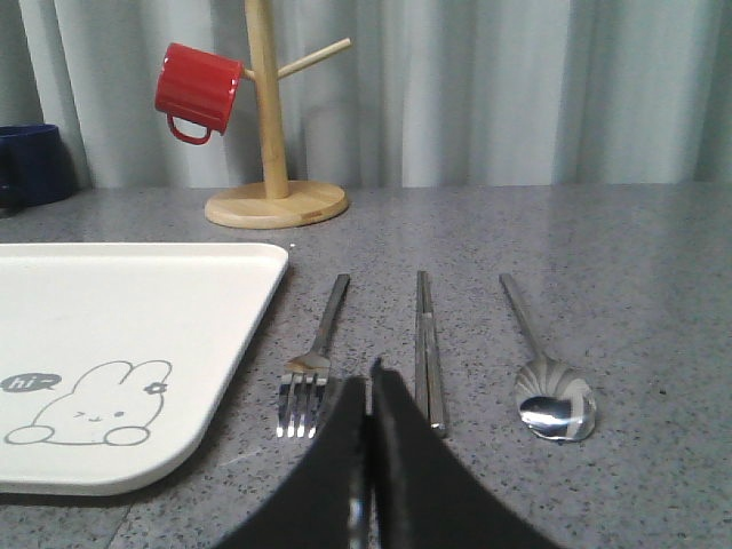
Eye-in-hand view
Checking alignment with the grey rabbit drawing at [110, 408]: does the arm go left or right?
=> Looks like left.
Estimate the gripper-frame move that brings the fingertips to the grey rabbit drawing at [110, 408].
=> Shift 12.9 centimetres left, 9.6 centimetres down and 13.9 centimetres forward.
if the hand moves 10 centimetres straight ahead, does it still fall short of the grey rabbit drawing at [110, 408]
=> yes
